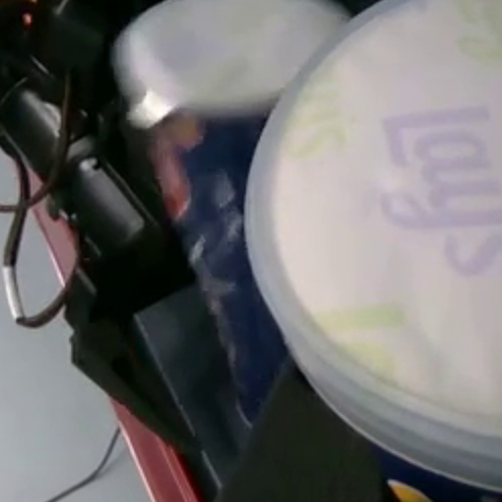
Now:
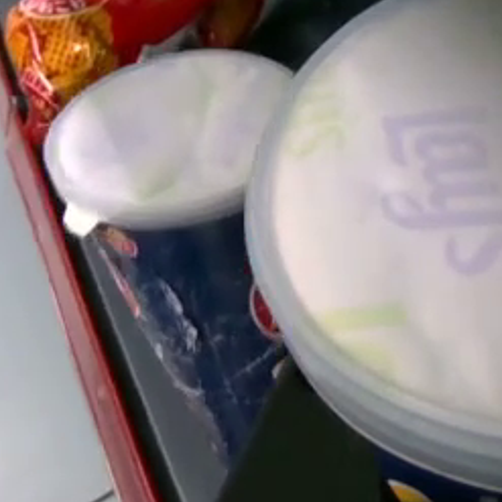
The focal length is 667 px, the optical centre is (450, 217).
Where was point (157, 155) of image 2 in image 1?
[206, 71]
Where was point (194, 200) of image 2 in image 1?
[242, 106]
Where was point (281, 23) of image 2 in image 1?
hidden
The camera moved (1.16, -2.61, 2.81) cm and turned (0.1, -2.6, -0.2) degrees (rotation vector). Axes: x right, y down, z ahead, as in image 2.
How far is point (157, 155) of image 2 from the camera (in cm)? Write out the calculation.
In image 1: (206, 71)
Lens distortion: small
With the camera's turn undone = (206, 71) rotated by (-0.1, 2.6, 0.2) degrees = (240, 74)
Disparity in x = 240 − 157 = 83 px
Pixels from centre = 240 − 450 = -210 px
Depth = (focal length × move right − pixels from centre × move ahead) ÷ disparity = (667 × 1.16 − (-210) × 2.81) ÷ 83 = (773.72 − (-590.1)) ÷ 83 = 1363.82 ÷ 83 = 16.4 cm
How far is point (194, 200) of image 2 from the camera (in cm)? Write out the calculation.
In image 1: (242, 106)
Lens distortion: small
With the camera's turn undone = (242, 106) rotated by (-0.1, 2.6, 0.2) degrees = (275, 108)
Disparity in y = 108 − 200 = -92 px
Pixels from centre = 108 − 217 = -109 px
Depth = (focal length × move down − pixels from centre × move ahead) ÷ disparity = (667 × (-2.61) − (-109) × 2.81) ÷ (-92) = (-1740.87 − (-306.29)) ÷ (-92) = -1434.58 ÷ (-92) = 15.6 cm
